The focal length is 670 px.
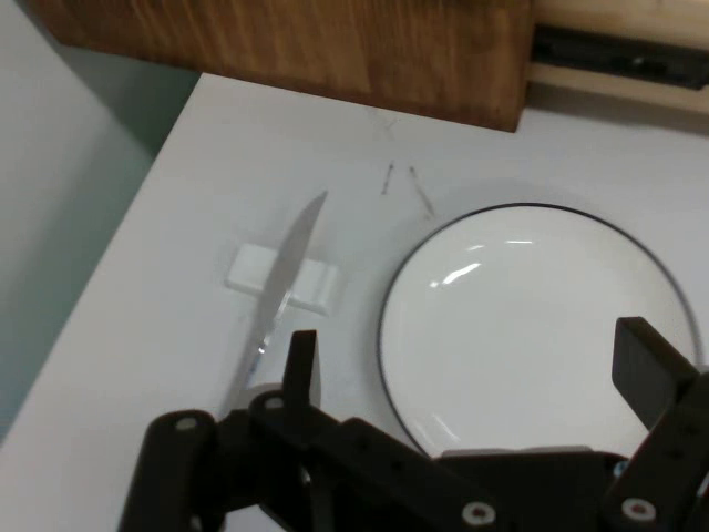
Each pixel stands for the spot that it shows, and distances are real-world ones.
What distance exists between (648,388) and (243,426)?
0.304 ft

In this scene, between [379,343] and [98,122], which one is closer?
[379,343]

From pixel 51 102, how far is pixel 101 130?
76mm

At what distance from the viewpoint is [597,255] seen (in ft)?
1.35

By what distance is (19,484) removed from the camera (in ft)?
1.43

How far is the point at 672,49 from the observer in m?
0.40

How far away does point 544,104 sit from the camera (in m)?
0.49

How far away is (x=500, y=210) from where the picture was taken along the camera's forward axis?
1.378 feet

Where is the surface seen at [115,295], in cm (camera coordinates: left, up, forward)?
(17.0, -2.2, 48.0)

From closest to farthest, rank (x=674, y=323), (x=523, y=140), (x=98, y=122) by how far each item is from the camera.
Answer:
(x=674, y=323)
(x=523, y=140)
(x=98, y=122)

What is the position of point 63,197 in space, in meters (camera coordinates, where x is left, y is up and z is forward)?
(0.280, 0.065, 0.649)

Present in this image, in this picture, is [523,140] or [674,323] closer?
[674,323]

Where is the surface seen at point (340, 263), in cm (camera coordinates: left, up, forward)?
(1.0, 0.1, 46.1)

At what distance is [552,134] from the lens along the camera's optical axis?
47.6 centimetres

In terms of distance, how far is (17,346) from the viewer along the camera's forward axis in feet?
2.13

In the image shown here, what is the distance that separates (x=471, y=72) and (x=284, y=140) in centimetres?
15.2

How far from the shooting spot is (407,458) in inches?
4.21

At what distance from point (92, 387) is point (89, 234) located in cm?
28.7

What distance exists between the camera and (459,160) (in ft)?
1.57

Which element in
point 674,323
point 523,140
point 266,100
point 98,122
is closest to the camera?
point 674,323

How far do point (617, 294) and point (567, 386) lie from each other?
6.4 centimetres

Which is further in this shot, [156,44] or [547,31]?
[156,44]

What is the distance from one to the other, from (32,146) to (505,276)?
43.1cm
